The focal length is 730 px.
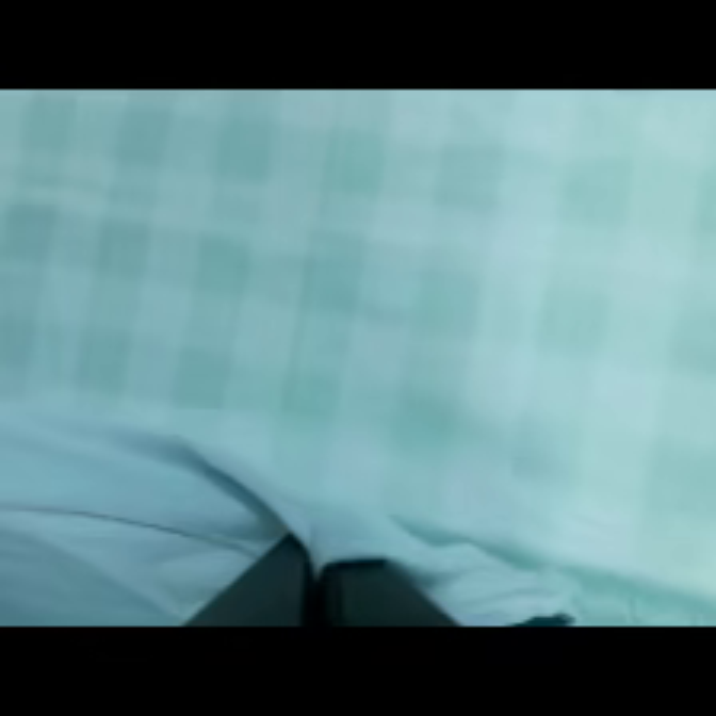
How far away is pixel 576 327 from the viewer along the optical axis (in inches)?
18.15

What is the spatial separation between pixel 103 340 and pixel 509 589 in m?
0.332

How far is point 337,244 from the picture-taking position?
501 mm

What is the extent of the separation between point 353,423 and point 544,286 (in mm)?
152

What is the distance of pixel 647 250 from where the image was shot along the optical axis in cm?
45.5

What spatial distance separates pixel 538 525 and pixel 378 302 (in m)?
0.177

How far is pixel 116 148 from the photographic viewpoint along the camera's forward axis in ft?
1.765

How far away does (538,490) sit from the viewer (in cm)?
45.6

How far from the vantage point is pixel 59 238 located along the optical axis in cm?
54.6

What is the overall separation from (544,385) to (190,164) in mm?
289

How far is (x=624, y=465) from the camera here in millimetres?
447

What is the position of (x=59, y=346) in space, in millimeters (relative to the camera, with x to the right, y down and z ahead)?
(-186, -38, 542)

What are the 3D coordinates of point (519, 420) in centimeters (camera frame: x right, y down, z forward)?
(13.2, 1.4, 46.4)

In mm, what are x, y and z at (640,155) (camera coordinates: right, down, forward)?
(204, -151, 456)

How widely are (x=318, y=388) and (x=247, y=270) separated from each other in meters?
0.098

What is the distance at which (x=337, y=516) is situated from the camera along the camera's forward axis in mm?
489

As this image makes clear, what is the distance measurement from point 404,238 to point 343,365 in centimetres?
9.5

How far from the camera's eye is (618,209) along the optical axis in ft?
1.502
